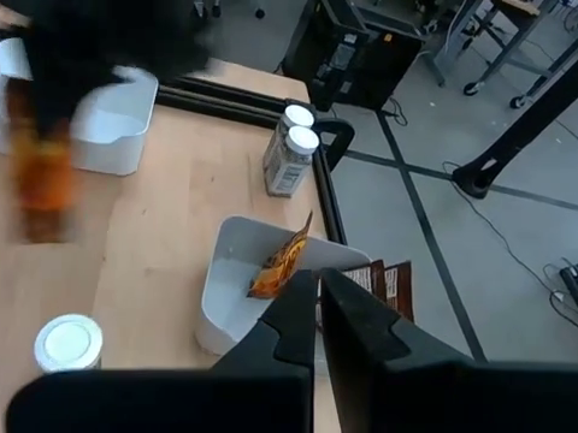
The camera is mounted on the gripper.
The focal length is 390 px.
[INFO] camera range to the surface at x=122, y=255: 0.44 m
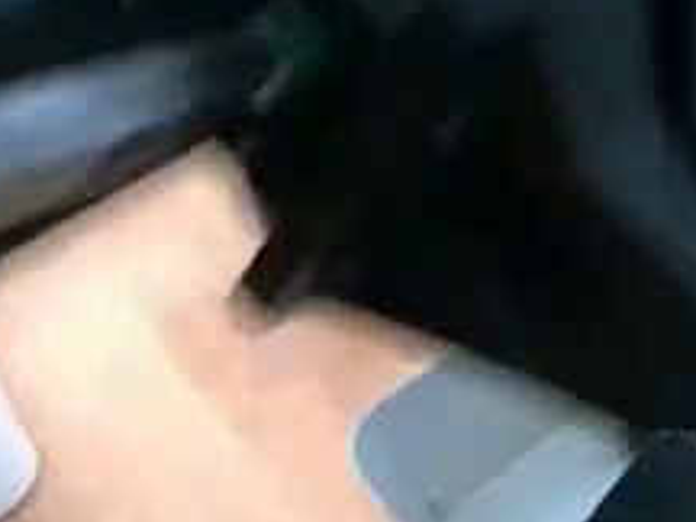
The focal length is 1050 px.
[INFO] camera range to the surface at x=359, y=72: 0.11 m
